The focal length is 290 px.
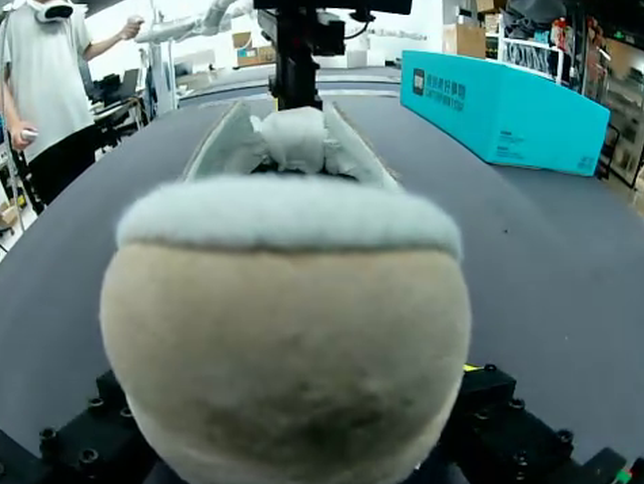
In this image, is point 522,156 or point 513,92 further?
point 522,156

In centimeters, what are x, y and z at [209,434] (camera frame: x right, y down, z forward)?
(-2.0, 3.6, 4.1)

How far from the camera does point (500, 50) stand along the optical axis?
8.394 ft

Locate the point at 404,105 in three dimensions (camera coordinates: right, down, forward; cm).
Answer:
(19.3, -31.5, 58.4)

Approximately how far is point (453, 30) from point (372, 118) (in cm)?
244.9

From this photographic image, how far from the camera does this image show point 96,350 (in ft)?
0.412

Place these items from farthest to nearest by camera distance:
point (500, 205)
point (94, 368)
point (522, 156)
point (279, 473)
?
1. point (522, 156)
2. point (500, 205)
3. point (94, 368)
4. point (279, 473)

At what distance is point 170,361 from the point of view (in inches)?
1.62

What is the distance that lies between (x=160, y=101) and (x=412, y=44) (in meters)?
3.303

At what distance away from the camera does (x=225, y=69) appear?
3.528m

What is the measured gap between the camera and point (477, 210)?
0.783ft

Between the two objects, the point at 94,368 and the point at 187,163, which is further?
the point at 187,163

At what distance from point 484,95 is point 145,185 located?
45.7 centimetres

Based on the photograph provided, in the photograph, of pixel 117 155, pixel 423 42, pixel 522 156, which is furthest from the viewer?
pixel 423 42

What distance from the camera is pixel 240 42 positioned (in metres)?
3.271

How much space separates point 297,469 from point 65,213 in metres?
0.418

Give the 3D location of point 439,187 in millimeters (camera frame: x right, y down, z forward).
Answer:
(121, -56, 271)

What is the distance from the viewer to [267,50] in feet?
11.209

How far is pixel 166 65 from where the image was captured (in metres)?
1.517

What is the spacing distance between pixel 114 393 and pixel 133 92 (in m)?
2.387

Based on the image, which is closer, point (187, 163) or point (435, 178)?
point (435, 178)

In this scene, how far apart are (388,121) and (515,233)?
338 mm

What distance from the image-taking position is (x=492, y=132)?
307 mm
